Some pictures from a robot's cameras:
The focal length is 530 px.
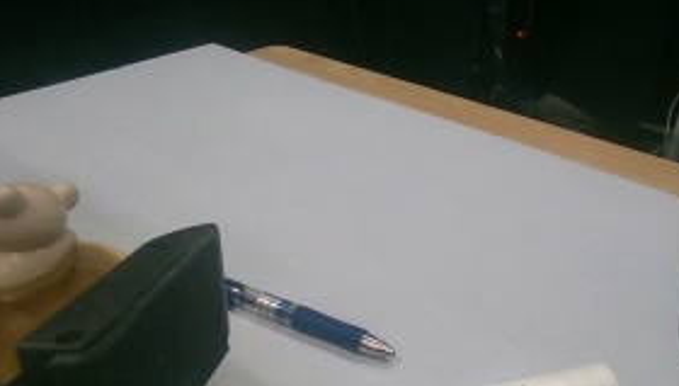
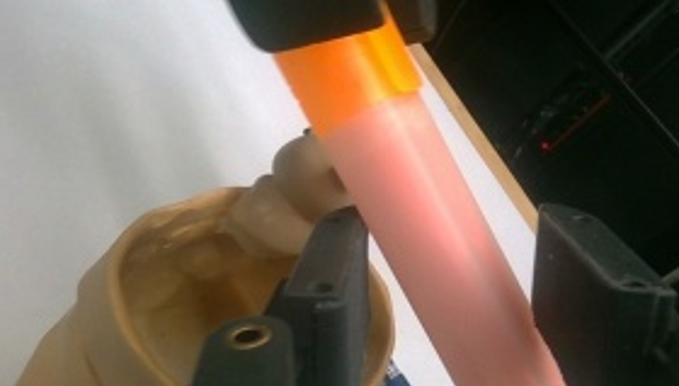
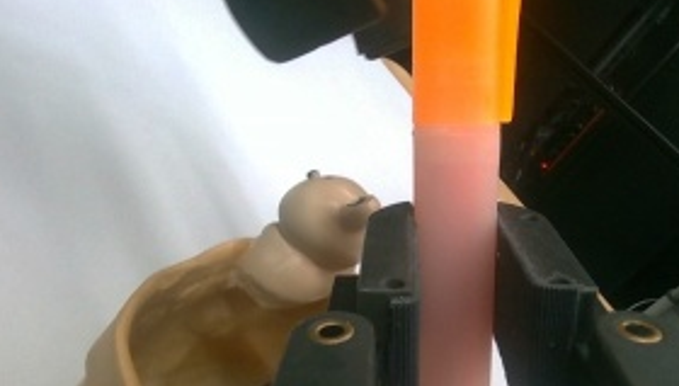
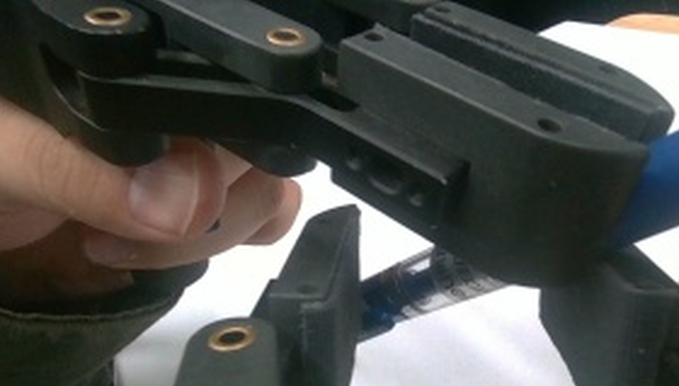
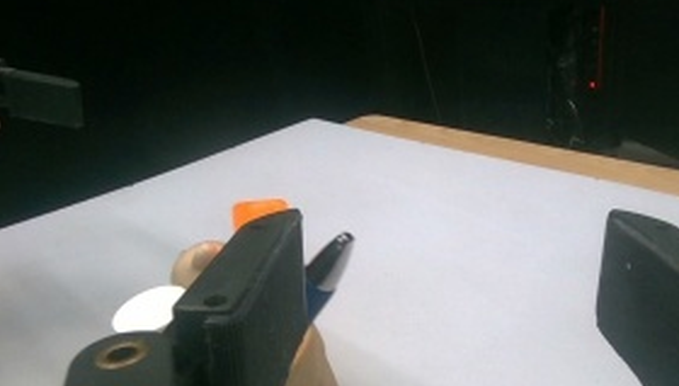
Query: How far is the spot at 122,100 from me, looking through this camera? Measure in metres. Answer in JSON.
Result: {"answer_m": 1.11}
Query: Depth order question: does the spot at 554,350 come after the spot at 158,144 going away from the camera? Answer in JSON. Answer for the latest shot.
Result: {"answer": false}
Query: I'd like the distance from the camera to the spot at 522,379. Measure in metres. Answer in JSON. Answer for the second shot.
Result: {"answer_m": 0.09}
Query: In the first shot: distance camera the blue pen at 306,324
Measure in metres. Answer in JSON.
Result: {"answer_m": 0.26}
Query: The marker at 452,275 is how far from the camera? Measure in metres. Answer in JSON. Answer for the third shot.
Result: {"answer_m": 0.09}
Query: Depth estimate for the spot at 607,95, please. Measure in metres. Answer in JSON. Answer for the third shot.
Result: {"answer_m": 1.12}
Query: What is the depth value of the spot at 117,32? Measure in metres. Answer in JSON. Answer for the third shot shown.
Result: {"answer_m": 0.34}
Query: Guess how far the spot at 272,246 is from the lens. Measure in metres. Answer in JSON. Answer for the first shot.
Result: {"answer_m": 0.33}
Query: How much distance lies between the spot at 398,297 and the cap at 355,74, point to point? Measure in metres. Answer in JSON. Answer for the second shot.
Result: {"answer_m": 0.21}
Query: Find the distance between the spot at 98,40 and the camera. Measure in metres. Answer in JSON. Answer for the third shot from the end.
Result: {"answer_m": 0.32}
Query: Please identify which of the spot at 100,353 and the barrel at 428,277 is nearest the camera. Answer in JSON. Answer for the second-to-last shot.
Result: {"answer": "barrel at 428,277"}
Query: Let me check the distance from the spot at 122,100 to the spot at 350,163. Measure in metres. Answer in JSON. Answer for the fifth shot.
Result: {"answer_m": 0.73}
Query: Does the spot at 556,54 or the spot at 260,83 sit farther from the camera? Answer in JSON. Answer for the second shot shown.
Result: {"answer": "spot at 556,54"}
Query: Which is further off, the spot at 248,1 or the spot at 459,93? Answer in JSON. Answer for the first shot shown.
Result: {"answer": "spot at 459,93"}
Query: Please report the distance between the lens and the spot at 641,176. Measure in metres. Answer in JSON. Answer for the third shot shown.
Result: {"answer_m": 1.74}
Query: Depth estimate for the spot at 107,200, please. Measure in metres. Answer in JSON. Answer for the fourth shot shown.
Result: {"answer_m": 0.08}
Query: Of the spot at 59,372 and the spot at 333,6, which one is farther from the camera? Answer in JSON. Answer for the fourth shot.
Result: {"answer": "spot at 59,372"}
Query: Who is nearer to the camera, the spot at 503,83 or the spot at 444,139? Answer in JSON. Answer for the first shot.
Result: {"answer": "spot at 444,139"}
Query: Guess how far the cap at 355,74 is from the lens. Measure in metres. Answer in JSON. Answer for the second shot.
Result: {"answer_m": 0.10}
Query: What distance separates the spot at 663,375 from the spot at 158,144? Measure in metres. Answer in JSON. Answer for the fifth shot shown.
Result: {"answer_m": 1.18}
